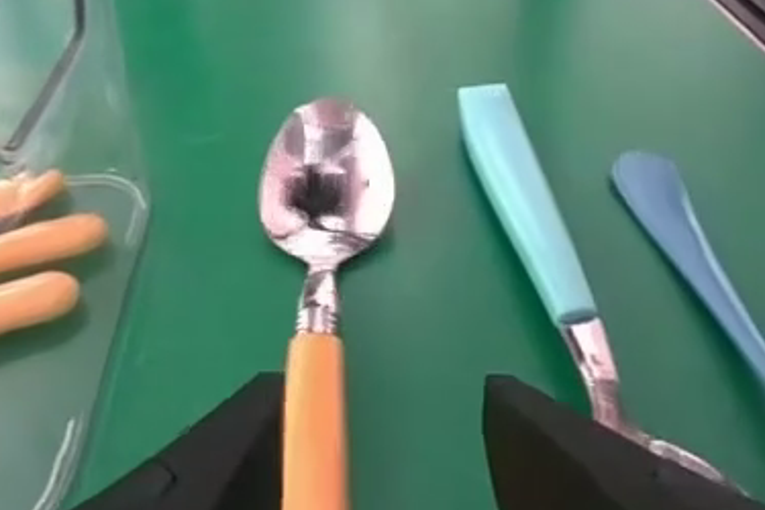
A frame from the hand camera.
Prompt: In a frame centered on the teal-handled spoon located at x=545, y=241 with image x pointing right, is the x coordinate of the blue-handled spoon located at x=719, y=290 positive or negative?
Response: Positive

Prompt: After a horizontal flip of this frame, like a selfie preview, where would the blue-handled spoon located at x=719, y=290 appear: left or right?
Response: Left

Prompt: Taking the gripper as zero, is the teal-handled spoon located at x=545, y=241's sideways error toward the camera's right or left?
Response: Right

